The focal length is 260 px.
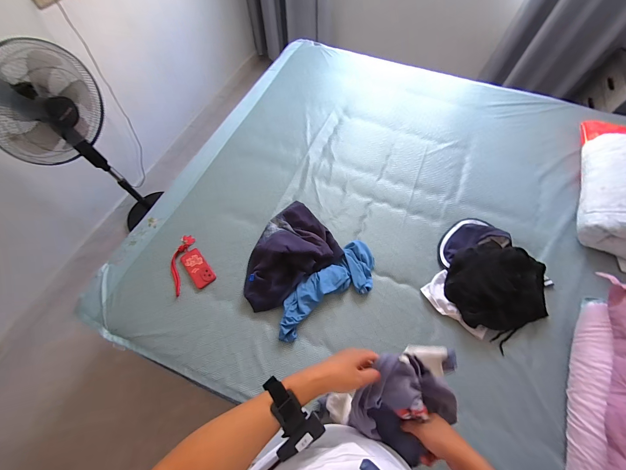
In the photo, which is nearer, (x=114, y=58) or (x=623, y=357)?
(x=623, y=357)

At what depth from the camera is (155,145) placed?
170.5cm

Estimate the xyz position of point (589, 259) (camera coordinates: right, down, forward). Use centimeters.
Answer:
(109.5, 9.6, 104.5)

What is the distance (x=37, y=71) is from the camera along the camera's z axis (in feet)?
2.75

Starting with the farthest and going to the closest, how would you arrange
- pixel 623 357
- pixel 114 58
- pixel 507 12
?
pixel 507 12 > pixel 114 58 > pixel 623 357

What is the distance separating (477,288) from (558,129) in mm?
1055

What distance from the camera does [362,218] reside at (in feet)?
3.78

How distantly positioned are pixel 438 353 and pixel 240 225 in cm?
85.6

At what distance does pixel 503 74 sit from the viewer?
1777 mm

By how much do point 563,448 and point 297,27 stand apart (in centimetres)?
271.7

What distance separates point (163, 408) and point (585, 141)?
2253 millimetres

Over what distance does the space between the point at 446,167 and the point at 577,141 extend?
0.60m

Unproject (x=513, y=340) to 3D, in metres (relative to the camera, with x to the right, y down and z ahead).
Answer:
(0.705, 0.371, 0.925)

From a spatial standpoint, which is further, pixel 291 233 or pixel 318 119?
pixel 318 119

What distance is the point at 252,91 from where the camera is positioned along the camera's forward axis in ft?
5.15

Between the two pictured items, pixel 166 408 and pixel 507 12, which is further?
pixel 507 12

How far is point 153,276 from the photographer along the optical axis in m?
1.03

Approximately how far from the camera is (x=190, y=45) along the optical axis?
1.84m

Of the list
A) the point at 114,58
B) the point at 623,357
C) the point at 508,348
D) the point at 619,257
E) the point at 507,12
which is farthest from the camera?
the point at 507,12

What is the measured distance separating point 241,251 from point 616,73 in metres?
2.31

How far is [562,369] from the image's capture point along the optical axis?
0.86 m

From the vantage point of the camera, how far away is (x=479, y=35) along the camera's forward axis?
6.181 feet

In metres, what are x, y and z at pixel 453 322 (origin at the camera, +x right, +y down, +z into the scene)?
(0.500, 0.312, 0.939)
